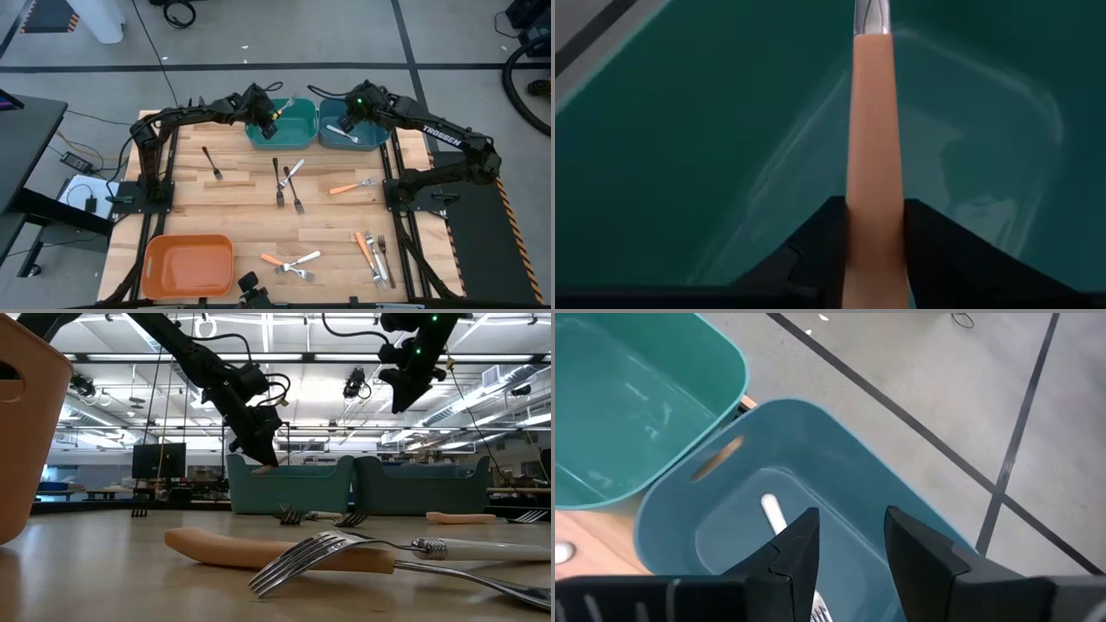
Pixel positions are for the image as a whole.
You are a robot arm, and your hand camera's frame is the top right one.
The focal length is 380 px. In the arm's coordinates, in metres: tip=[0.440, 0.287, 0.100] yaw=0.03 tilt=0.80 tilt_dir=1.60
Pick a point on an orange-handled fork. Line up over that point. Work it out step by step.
Orange-handled fork: at (873, 115)
Spot straight below the gripper: (881, 219)
Gap right in the picture: about -0.003 m
Gap up in the picture: about 0.024 m
Picture right, in the arm's axes = (cos(yaw), sin(yaw)) = (cos(0.03), sin(0.03)) = (1.000, 0.030)
Picture up, in the arm's axes = (-sin(yaw), cos(yaw)) = (-0.030, 1.000)
Move = gap right * picture right + gap up * picture up = -0.003 * (1.000, 0.030) + 0.024 * (-0.030, 1.000) = (-0.004, 0.024) m
Target = tip + move = (0.440, 0.287) + (-0.004, 0.024) = (0.436, 0.311) m
Distance to move = sqrt((-0.004)^2 + 0.024^2) = 0.024 m
Lined up already (within 0.02 m)? 0.024 >= 0.02, so no
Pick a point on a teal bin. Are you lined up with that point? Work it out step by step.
Teal bin: at (648, 174)
Spot straight below the gripper: (881, 219)
Gap right in the picture: about -0.085 m
Gap up in the picture: about 0.024 m
Picture right, in the arm's axes = (cos(yaw), sin(yaw)) = (cos(0.03), sin(0.03)) = (1.000, 0.030)
Picture up, in the arm's axes = (-sin(yaw), cos(yaw)) = (-0.030, 1.000)
Move = gap right * picture right + gap up * picture up = -0.085 * (1.000, 0.030) + 0.024 * (-0.030, 1.000) = (-0.086, 0.021) m
Target = tip + move = (0.440, 0.287) + (-0.086, 0.021) = (0.354, 0.308) m
Distance to move = sqrt((-0.086)^2 + 0.021^2) = 0.089 m
Lined up (within 0.02 m)? 0.089 >= 0.02, so no
